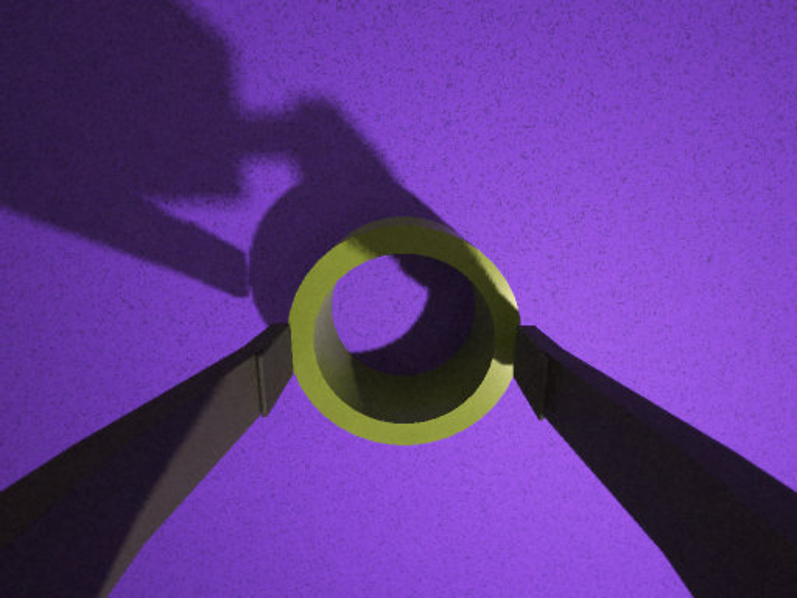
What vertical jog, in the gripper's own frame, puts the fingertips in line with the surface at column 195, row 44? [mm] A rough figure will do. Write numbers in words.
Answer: one hundred twenty-six millimetres up
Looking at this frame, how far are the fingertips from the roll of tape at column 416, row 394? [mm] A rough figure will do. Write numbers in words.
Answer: forty-eight millimetres
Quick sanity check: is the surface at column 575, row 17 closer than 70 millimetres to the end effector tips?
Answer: no
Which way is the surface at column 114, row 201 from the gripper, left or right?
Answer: left
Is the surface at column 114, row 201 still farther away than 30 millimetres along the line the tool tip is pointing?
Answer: yes
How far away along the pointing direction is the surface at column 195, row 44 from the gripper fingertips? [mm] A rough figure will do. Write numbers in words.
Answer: fifty millimetres
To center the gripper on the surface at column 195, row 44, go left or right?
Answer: left
